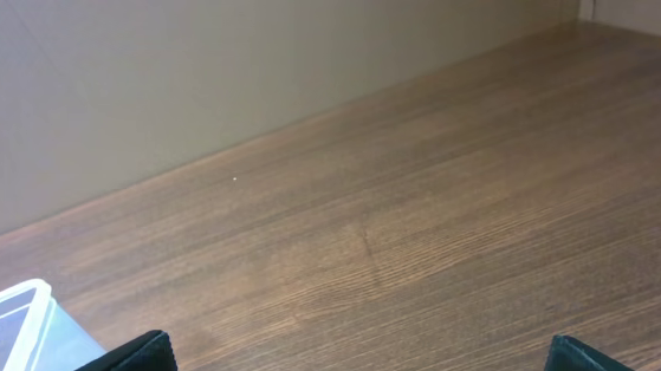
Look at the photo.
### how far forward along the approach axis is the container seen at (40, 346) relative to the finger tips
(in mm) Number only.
98

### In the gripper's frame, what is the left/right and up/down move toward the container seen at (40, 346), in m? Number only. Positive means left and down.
[+0.189, +0.095]

